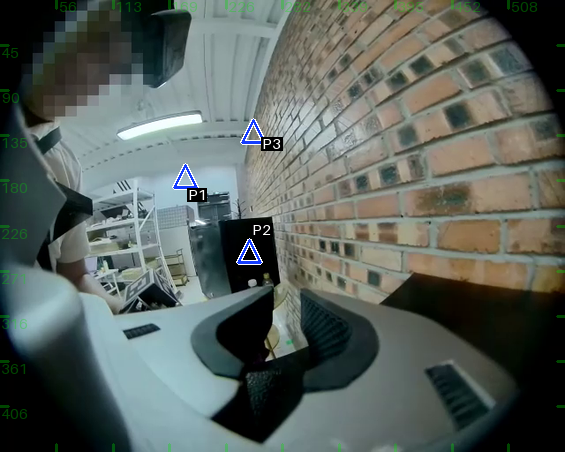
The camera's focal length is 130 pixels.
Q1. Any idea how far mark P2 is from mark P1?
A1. about 142.6 in

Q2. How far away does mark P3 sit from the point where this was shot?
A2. about 56.3 in

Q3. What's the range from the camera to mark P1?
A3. about 117.3 in

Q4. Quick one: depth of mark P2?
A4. about 26.6 in

